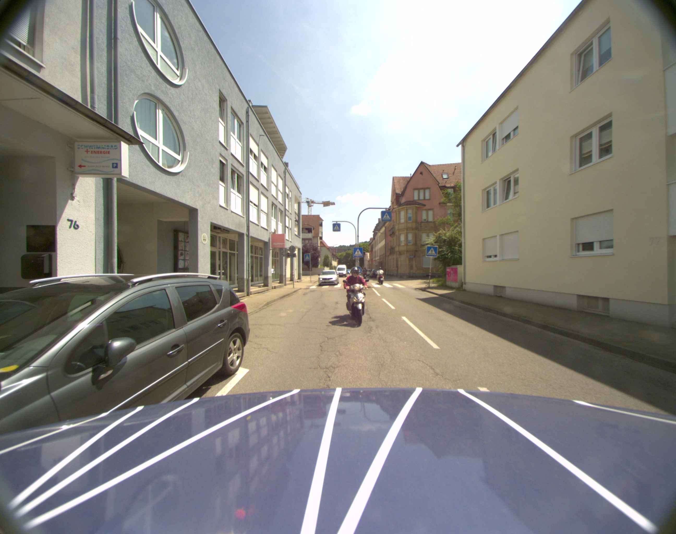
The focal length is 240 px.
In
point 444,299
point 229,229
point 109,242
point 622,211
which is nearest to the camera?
point 109,242

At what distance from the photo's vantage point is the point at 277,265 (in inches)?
945

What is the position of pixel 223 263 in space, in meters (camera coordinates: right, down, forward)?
(-7.00, -0.38, 14.37)

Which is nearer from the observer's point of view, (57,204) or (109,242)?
(57,204)

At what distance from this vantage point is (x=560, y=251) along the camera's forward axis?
8.34 meters

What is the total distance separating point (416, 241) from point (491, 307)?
26.1 meters

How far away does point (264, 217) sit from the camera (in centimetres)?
1609

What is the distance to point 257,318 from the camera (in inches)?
326

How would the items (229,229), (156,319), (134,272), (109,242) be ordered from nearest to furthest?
(156,319)
(109,242)
(134,272)
(229,229)

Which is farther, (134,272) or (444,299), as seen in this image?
(444,299)

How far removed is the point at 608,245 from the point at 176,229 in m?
15.1

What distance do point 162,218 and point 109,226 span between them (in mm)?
3751

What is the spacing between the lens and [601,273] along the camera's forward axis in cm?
701

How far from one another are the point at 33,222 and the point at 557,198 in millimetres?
14052

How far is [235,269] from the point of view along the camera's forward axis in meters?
14.9

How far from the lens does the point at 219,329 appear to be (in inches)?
129

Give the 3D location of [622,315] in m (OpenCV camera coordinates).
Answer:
(7.77, 1.24, 6.51)

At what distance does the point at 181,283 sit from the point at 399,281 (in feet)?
77.5

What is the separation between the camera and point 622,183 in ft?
21.1

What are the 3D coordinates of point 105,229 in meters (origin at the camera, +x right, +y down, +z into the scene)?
(-5.16, -0.88, 5.24)

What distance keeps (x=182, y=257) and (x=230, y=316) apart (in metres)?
8.27

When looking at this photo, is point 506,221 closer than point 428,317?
No

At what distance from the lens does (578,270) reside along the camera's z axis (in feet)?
25.3
